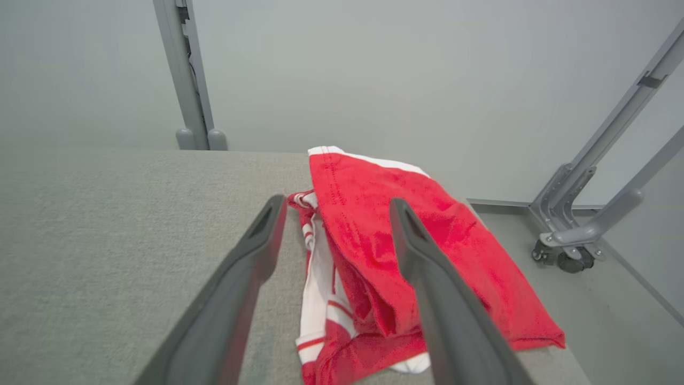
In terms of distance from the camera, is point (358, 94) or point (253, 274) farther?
point (358, 94)

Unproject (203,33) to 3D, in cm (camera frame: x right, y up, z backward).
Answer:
(-25.2, 28.4, -47.6)

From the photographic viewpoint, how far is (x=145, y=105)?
54.4 centimetres

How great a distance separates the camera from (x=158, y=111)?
55.7 centimetres

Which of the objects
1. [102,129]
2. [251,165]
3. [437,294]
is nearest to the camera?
[437,294]

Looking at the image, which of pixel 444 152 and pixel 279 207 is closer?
pixel 279 207

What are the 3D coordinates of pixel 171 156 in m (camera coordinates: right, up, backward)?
(-0.198, 0.036, -0.304)

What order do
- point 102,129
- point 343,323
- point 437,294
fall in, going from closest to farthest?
point 437,294
point 343,323
point 102,129

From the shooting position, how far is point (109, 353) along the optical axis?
0.150 meters

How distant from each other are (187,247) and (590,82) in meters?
0.902

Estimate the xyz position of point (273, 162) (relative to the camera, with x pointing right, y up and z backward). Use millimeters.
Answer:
(-82, 32, -324)

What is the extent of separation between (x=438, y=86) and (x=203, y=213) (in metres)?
0.559

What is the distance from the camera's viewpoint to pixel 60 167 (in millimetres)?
264

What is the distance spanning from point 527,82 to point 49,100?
41.31 inches

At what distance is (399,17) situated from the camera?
49.4 centimetres

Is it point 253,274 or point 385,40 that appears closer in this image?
point 253,274

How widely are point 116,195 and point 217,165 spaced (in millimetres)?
98

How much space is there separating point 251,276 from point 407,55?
579 millimetres

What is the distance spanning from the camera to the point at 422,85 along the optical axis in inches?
23.07

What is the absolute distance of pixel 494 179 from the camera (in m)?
0.807

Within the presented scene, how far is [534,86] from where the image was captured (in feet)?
2.012

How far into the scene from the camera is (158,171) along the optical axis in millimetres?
280

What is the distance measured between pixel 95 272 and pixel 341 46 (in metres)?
0.511
